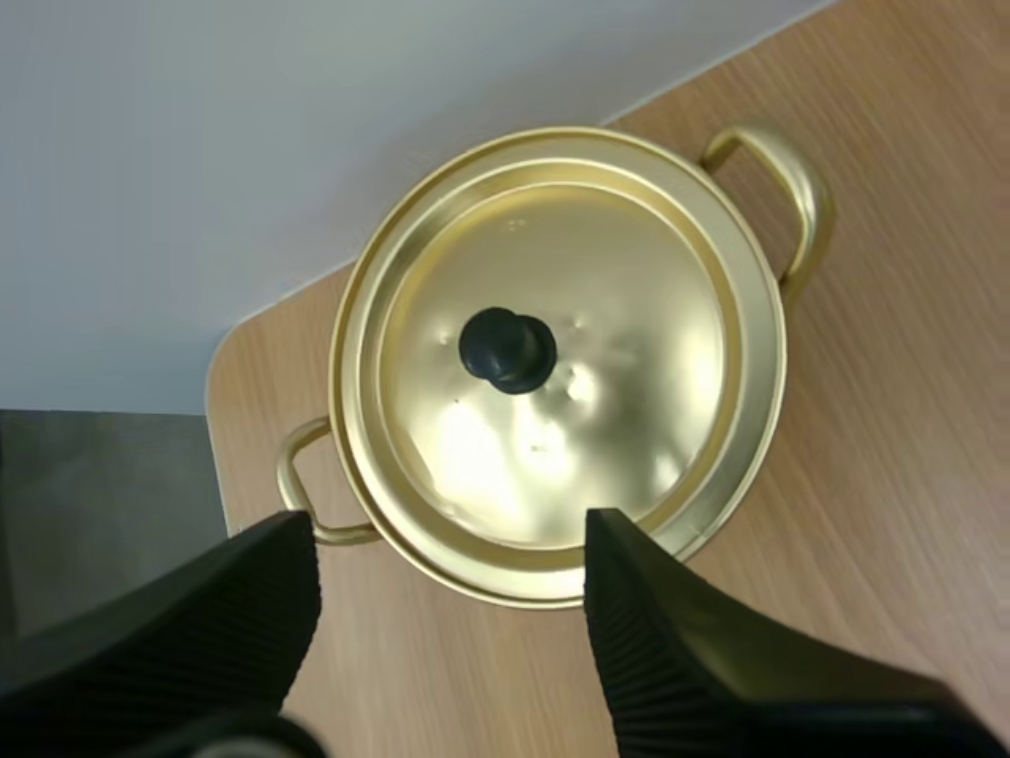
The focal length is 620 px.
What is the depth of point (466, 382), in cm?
22.7
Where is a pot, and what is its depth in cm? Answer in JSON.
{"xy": [759, 420], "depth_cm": 18.6}
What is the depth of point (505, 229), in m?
0.230
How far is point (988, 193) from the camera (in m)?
0.230
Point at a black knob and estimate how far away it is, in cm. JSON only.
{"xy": [507, 349], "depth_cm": 19.4}
